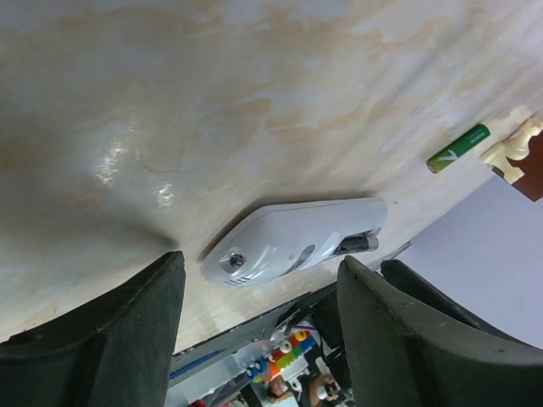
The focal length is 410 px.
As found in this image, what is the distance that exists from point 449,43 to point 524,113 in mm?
253

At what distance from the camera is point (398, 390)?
0.273 feet

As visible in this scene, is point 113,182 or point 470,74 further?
point 470,74

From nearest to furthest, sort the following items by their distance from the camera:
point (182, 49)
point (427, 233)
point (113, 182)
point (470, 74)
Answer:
point (182, 49)
point (113, 182)
point (470, 74)
point (427, 233)

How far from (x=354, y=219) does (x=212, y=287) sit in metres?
0.086

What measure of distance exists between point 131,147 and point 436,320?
7.6 centimetres

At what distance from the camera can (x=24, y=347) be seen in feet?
0.208

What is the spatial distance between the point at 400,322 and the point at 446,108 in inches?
5.84

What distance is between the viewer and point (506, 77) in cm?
21.9

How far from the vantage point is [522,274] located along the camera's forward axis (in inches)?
27.79

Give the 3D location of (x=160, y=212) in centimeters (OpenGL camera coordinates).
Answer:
(-3.3, -0.3, -11.9)

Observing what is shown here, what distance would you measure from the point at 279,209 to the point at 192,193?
0.049 m

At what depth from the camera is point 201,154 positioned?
0.107 metres

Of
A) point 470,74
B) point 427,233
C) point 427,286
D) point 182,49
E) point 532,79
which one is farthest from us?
point 427,233

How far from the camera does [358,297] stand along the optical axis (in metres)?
0.115

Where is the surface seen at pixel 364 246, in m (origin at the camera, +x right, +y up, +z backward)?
(0.055, -0.025, -0.243)

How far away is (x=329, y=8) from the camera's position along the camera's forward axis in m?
0.089

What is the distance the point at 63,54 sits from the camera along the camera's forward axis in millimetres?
60

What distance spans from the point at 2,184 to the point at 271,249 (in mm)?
100

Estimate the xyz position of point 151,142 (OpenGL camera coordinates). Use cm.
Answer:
(-2.7, 1.4, -9.0)

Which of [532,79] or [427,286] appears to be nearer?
[427,286]

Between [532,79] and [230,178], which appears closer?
[230,178]

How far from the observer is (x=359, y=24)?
100 mm
